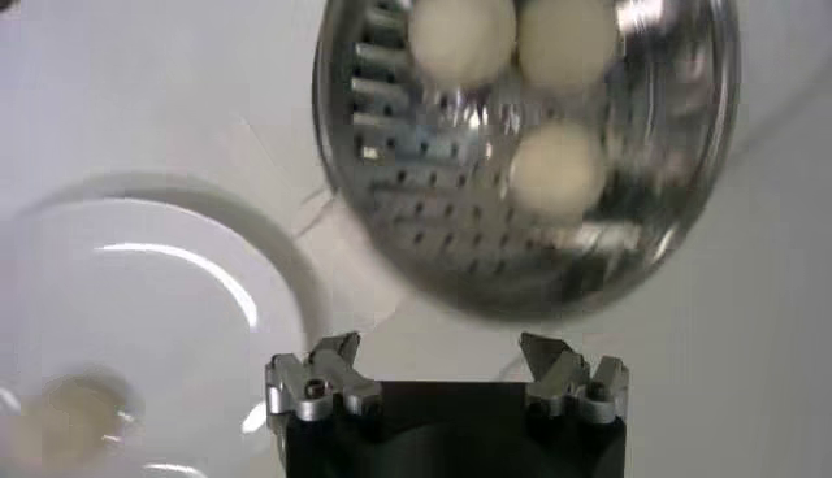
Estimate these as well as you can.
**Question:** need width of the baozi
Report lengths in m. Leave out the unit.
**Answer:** 0.071

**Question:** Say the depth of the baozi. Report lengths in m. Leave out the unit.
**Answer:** 0.313

